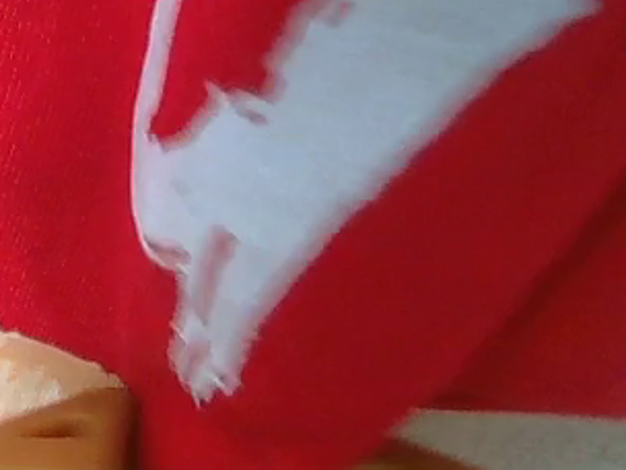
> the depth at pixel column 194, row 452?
~7.8 cm
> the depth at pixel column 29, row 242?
~8.7 cm
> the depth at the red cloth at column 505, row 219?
~6.4 cm
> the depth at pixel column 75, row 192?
~8.5 cm
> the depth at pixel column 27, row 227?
~8.6 cm
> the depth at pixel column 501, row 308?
~7.0 cm
